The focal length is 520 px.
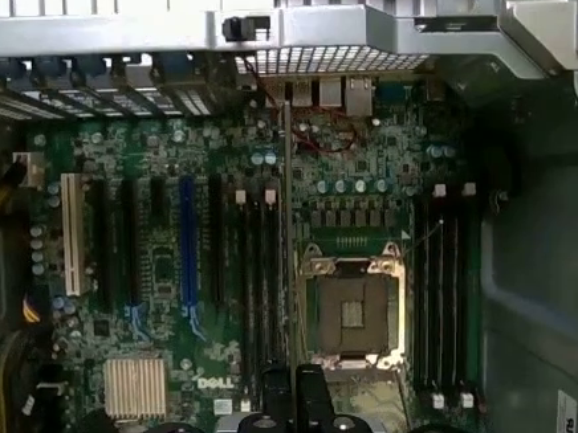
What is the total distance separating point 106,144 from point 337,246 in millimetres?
180

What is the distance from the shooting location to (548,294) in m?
0.294

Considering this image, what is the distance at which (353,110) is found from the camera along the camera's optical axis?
0.343 metres

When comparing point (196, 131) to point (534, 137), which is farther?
point (196, 131)

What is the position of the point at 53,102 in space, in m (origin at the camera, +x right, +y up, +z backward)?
(-0.139, 0.067, -0.299)

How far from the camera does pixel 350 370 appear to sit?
0.374 metres

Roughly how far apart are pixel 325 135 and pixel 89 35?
19.3 centimetres

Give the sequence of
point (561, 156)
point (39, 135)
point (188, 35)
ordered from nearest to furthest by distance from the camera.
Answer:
point (188, 35) < point (561, 156) < point (39, 135)

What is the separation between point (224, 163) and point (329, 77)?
0.093 metres

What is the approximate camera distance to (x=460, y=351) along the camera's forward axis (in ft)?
1.246

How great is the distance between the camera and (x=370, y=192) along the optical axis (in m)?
0.375

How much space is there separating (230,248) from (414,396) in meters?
0.171

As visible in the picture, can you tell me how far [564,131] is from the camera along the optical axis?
26.8 cm

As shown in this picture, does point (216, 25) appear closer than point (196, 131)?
Yes

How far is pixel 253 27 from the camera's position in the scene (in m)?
0.219

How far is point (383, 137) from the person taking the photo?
0.374m

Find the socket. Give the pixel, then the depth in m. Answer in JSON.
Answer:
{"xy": [354, 313], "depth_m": 0.377}

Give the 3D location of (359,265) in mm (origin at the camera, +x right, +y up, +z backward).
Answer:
(50, -35, -375)
